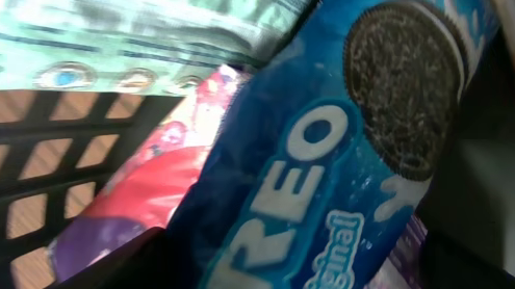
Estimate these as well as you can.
1. What is the full left/right, up/down, forward/back move of the jaws toward the Oreo pack at (301, 179)?
0.003 m right, 0.024 m up and 0.002 m back
2. In gripper-forward terms, how far away is the pink-purple wrapper at (135, 199) from the tips?
0.025 m
3. left shift needed to align gripper with the pink-purple wrapper at (135, 199)?
yep
4. Next target the pale green packet at (145, 2): what gripper-frame move gets the fingertips there?
0.034 m left, 0.064 m up and 0.015 m forward
